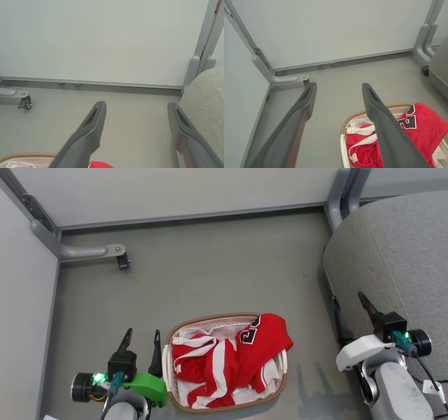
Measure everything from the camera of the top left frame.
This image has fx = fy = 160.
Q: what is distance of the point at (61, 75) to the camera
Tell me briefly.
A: That's 77.8 cm.
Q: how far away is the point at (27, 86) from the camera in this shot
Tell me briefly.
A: Looks like 89.7 cm.
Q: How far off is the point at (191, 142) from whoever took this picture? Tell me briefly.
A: Looks like 6.9 cm.
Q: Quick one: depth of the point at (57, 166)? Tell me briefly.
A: Maybe 6.4 cm.
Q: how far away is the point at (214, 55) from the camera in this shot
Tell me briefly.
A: 58.8 cm or so.
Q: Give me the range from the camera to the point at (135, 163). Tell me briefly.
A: Somewhere near 50.2 cm.
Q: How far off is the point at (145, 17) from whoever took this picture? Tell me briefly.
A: Somewhere near 55.6 cm.
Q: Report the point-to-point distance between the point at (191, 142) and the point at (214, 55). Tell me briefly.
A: About 66.0 cm apart.
